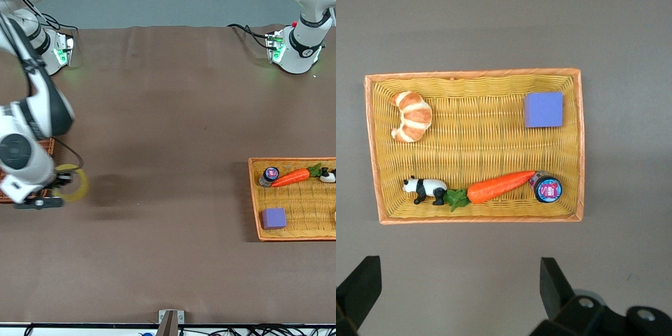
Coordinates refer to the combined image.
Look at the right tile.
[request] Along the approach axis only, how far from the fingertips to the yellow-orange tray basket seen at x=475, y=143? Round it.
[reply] 0.40 meters.
